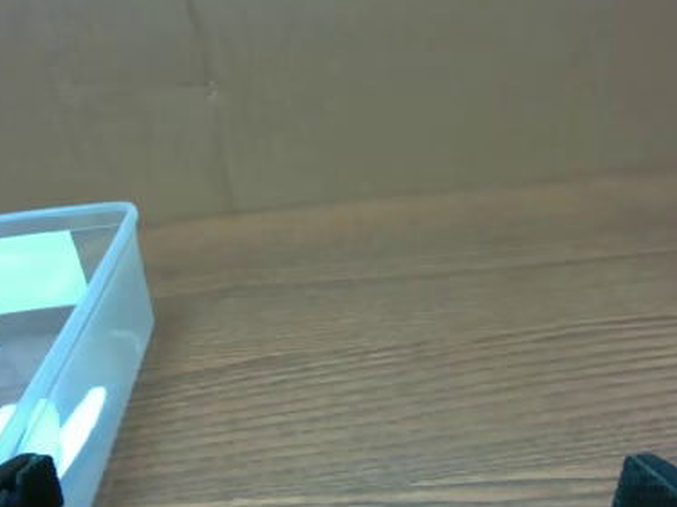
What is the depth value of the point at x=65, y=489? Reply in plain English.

Measured from the camera, the point at x=65, y=489 is 281 mm away.

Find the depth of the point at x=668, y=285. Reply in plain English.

The point at x=668, y=285 has a depth from the camera of 431 mm.

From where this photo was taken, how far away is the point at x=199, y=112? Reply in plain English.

The picture puts the point at x=199, y=112 at a depth of 584 mm.

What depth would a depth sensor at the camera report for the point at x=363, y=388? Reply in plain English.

The estimated depth of the point at x=363, y=388 from the camera is 369 mm.

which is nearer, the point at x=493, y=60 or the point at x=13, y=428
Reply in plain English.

Of the point at x=493, y=60 and the point at x=13, y=428, the lower depth value goes to the point at x=13, y=428.

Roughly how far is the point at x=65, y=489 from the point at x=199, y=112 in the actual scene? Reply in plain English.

Between the point at x=65, y=489 and the point at x=199, y=112, the distance is 396 mm.

